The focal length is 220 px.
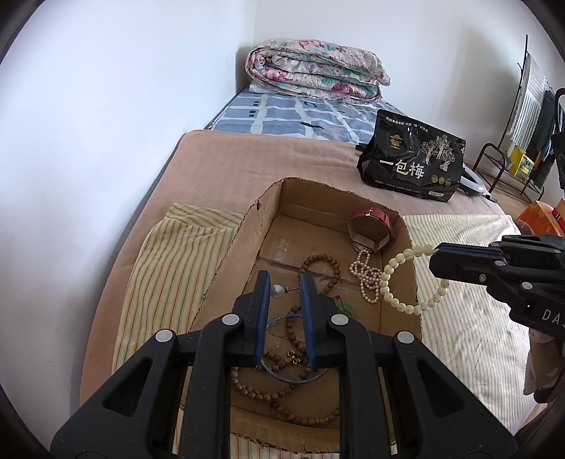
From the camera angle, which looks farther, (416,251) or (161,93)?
(161,93)

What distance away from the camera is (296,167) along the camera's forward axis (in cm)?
41.5

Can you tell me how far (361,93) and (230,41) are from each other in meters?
0.700

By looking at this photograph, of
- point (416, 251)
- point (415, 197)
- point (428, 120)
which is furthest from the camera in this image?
point (428, 120)

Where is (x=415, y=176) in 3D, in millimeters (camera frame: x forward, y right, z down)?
(376, 266, -94)

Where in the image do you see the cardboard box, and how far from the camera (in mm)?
(244, 231), 206 mm

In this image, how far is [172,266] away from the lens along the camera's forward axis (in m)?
0.228

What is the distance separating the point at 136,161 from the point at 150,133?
66mm

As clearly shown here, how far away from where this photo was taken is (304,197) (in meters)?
0.279

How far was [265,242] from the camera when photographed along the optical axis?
10.24 inches

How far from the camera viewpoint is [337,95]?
96.5 centimetres

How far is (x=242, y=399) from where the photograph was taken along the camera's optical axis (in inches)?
5.42

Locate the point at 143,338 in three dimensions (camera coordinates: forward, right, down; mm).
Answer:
(164, -141, 117)

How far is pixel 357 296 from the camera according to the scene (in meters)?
0.225

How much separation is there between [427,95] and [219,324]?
79.30 inches

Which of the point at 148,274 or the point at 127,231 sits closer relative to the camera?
the point at 148,274

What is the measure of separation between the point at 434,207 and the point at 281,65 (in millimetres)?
907

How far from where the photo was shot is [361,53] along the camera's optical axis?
788 mm

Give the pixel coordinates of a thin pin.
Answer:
(278, 290)

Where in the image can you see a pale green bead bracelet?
[406,279]
